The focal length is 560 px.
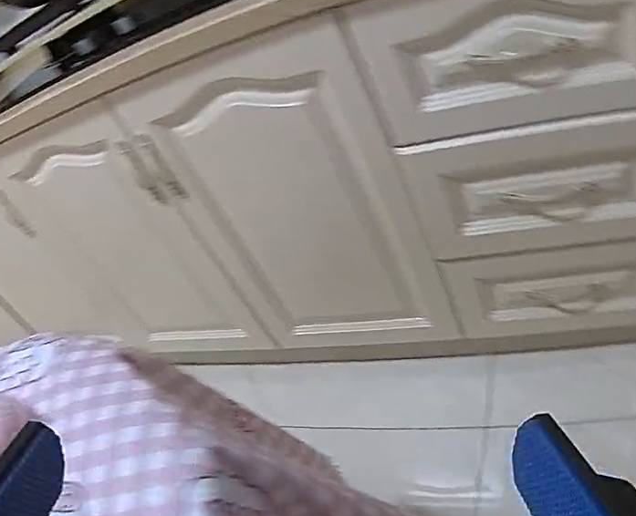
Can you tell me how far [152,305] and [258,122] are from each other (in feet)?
1.998

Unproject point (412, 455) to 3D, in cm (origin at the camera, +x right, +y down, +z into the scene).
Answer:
(18.2, 37.2, 101.2)

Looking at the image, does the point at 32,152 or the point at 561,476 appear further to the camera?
the point at 32,152

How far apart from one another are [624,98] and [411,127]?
0.951ft

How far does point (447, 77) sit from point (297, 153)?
0.835 feet

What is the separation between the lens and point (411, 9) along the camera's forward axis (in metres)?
0.615

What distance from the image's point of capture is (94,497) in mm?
304

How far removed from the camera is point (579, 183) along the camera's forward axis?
73.2 centimetres

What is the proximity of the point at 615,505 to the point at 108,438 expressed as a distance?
12.80 inches

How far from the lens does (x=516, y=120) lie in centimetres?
68.8

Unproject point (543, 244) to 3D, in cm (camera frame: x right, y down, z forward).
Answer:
(35.1, -2.1, 83.0)

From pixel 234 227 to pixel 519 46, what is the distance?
0.567 m

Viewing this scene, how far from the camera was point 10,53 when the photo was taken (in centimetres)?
98.1

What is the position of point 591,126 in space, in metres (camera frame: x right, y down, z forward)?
(0.358, -0.171, 0.659)

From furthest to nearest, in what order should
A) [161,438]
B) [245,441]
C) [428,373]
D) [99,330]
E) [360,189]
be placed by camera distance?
[99,330]
[428,373]
[360,189]
[245,441]
[161,438]

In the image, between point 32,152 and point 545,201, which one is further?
point 32,152

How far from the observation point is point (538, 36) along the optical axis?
0.596 meters

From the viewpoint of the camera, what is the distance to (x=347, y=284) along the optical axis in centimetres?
101.8

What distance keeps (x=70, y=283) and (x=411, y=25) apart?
3.292 feet

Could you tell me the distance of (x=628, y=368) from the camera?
3.083 feet

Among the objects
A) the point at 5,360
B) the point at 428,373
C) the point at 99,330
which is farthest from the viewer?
the point at 99,330

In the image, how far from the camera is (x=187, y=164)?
2.912ft

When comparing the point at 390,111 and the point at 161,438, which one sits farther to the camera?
the point at 390,111
